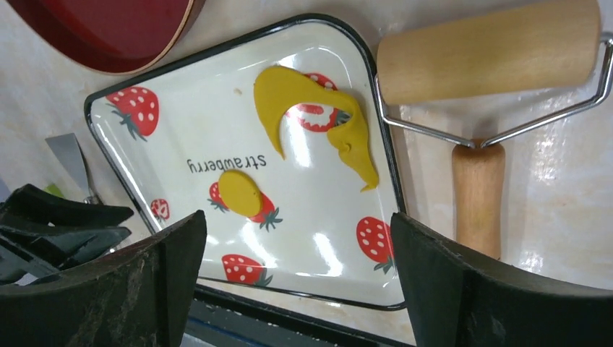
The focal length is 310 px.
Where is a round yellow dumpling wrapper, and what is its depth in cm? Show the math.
Location: (239, 191)
Opposite edges: (226, 170), (253, 215)
Size in pixels = √((253 − 226)² + (215 − 170)²) = 52 px
True size ≈ 5.5 cm
Depth = focal length × true size ÷ size in pixels = 310 × 5.5 ÷ 52 = 32.8 cm
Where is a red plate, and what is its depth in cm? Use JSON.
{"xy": [116, 35], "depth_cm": 29.7}
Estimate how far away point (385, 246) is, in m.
0.28
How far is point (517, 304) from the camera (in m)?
0.06
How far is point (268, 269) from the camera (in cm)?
37.3
